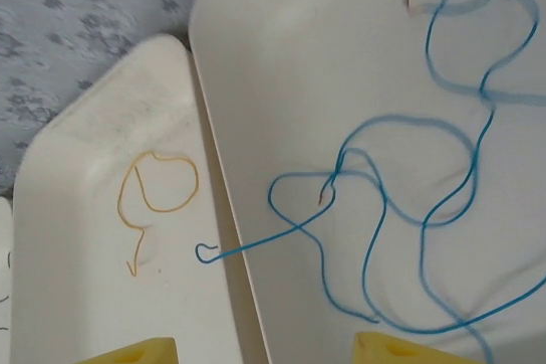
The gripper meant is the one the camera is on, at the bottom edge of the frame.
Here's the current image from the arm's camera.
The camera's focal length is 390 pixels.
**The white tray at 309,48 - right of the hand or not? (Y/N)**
Y

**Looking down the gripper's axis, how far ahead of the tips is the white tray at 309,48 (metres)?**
0.268 m

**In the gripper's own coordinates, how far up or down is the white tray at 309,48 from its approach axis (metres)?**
up: 0.051 m

